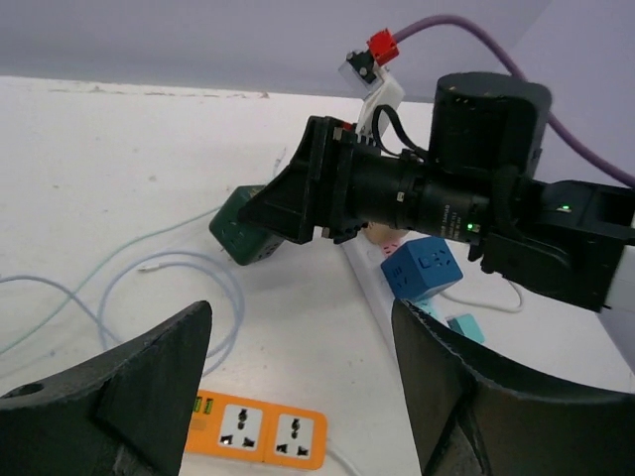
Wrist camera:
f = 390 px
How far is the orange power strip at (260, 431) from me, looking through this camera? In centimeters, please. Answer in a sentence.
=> That's 33.7cm.
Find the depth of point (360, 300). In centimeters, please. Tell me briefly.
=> 47.9cm.
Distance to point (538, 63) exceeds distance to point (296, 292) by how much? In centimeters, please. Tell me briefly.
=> Close to 27.1cm.
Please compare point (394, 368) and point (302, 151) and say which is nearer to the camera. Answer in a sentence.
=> It's point (302, 151).
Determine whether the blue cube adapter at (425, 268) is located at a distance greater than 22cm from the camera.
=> Yes
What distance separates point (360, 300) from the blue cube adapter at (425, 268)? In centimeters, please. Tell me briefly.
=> Somewhere around 9.7cm.
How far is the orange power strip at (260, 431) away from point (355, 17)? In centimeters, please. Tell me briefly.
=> Roughly 57.6cm in a straight line.
